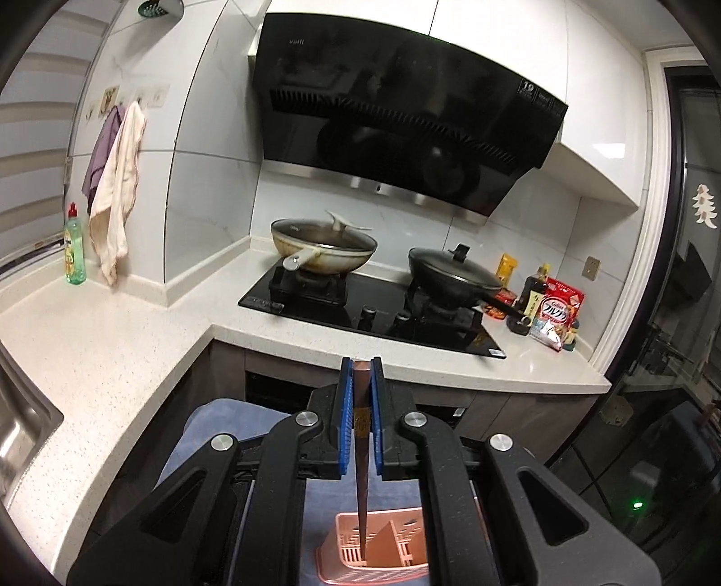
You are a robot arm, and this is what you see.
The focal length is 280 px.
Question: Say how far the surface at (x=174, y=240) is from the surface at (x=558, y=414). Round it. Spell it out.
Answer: One hundred twenty-six centimetres

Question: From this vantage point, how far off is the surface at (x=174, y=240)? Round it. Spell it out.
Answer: Fifty-three centimetres

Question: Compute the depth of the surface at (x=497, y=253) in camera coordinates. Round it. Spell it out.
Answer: One hundred eleven centimetres

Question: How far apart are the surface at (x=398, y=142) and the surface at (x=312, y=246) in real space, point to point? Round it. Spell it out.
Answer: Forty-six centimetres

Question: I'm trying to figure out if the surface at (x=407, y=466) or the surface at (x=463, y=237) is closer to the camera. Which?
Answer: The surface at (x=407, y=466)

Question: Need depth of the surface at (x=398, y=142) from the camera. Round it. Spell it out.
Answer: Eighty centimetres

